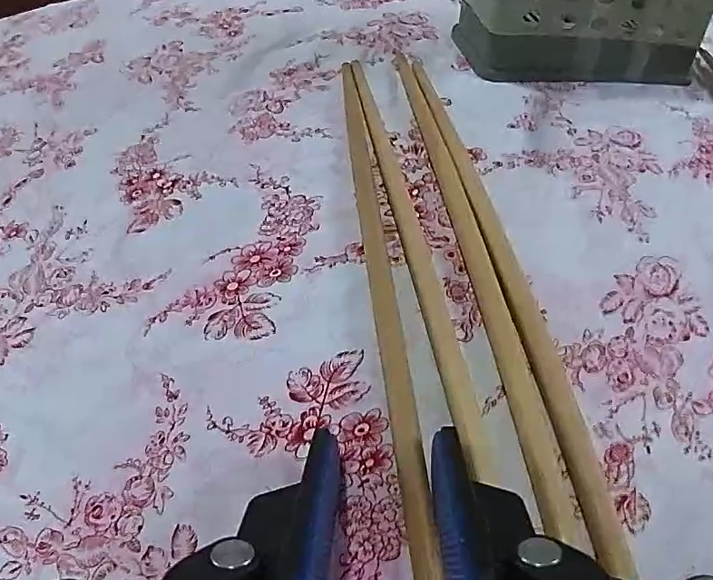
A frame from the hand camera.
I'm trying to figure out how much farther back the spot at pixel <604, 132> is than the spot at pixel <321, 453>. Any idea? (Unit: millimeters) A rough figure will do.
112

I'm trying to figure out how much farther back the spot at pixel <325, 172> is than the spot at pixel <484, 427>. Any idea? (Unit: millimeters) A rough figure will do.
61

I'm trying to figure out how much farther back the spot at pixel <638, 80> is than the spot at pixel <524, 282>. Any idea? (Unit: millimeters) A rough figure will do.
89

